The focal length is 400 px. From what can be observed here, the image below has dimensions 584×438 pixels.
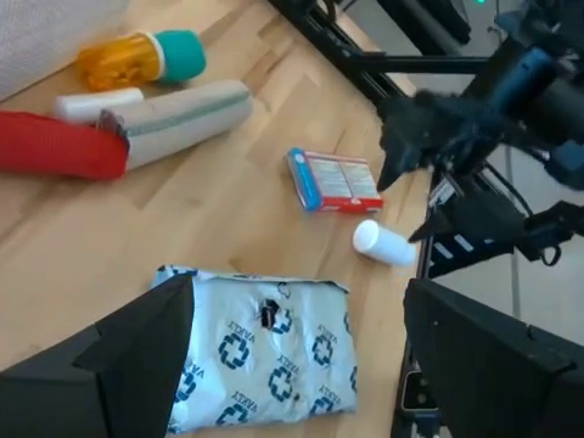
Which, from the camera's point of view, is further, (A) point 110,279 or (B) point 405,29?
(B) point 405,29

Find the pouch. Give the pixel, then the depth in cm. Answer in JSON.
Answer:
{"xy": [260, 353], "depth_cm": 31.1}

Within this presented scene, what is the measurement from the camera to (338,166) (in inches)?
21.79

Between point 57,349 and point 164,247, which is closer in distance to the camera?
point 57,349

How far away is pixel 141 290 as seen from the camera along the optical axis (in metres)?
0.319

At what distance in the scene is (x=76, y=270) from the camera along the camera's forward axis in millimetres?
293

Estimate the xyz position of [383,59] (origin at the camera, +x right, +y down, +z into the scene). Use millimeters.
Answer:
(160, -282, 708)

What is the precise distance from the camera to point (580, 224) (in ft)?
2.644

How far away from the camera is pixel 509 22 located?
12.95 inches

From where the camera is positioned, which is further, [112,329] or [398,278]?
[398,278]

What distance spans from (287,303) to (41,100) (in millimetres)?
283

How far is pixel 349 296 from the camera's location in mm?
477

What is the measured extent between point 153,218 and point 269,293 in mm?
128

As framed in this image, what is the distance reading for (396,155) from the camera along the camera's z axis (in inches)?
13.94

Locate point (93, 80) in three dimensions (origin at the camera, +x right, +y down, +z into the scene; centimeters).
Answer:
(-19.1, -13.2, 36.4)

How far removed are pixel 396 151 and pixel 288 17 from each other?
469mm

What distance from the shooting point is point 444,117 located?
0.360 meters

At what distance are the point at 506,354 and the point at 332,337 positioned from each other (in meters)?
0.306
